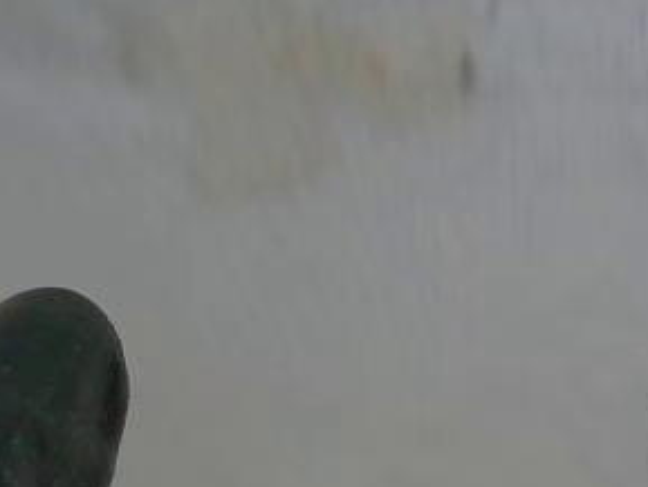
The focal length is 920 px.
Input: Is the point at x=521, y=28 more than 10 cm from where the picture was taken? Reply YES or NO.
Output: YES
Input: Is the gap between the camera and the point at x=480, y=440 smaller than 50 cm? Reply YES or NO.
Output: YES
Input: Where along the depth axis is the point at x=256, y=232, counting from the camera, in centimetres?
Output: Along the camera's viewing axis, the point at x=256, y=232 is 23.4 cm out.
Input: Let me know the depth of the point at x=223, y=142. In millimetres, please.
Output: The distance from the camera to the point at x=223, y=142 is 222 mm.
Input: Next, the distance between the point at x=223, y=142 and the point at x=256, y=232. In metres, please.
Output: The straight-line distance between the point at x=223, y=142 and the point at x=256, y=232 is 0.025 m.
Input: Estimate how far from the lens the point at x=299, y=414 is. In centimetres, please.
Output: The point at x=299, y=414 appears at a camera distance of 26.1 cm.
